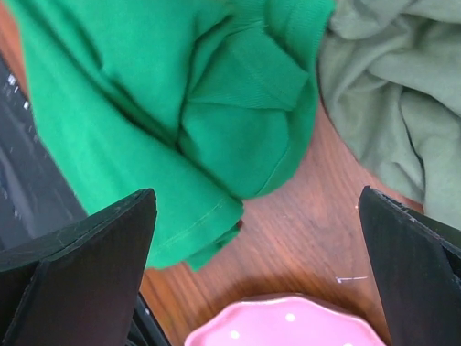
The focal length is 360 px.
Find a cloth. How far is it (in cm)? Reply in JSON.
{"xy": [176, 88], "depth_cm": 20.0}
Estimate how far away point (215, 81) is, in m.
0.219
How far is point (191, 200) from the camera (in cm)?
21.4
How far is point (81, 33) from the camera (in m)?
0.199
